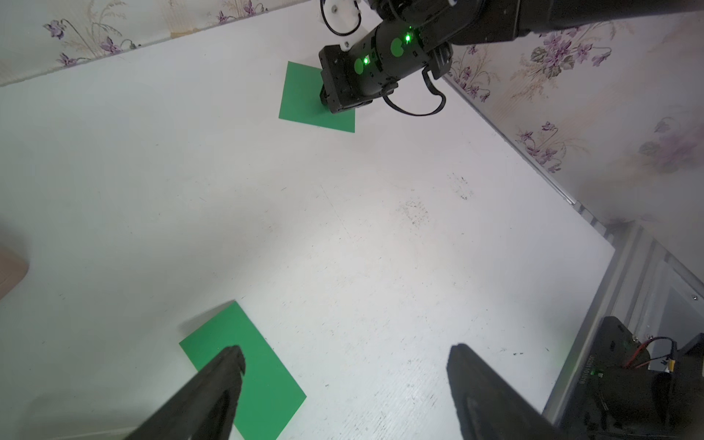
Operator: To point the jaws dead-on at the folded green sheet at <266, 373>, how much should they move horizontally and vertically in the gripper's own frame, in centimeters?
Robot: 8.2 centimeters left, 15.7 centimeters down
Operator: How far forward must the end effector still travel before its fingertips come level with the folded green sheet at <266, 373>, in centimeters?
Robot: 9.4 centimeters
